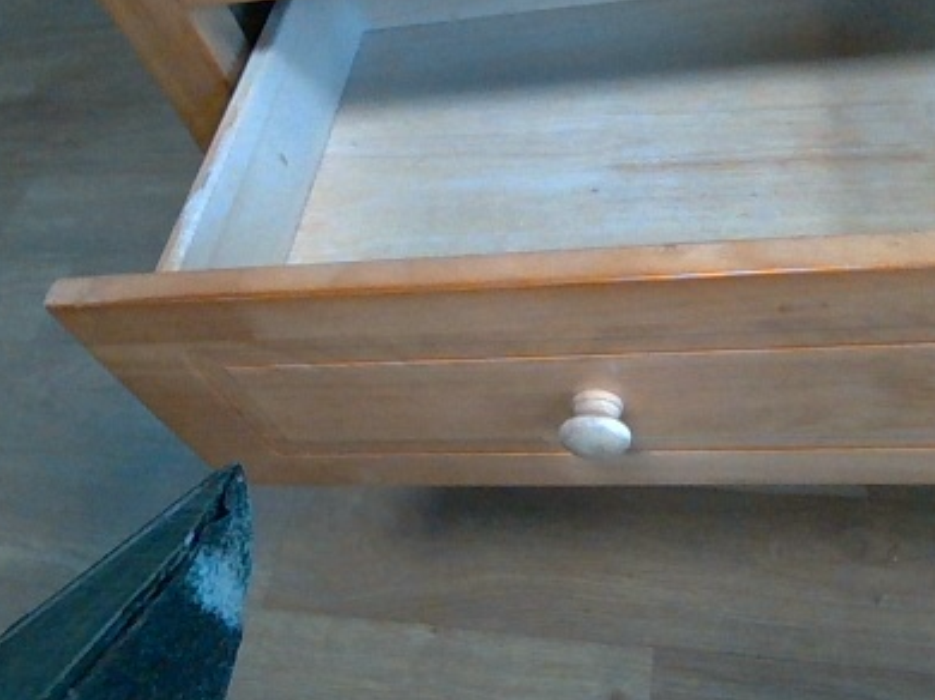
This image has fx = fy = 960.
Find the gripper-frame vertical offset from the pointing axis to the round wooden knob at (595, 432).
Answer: You'd move 14.1 centimeters down.
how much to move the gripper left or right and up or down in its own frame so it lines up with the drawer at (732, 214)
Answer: Move 7.5 centimeters right and 12.1 centimeters down.
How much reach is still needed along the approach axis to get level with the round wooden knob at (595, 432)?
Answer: 18.1 centimeters forward.
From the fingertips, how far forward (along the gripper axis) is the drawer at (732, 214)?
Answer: 31.0 centimeters or so.
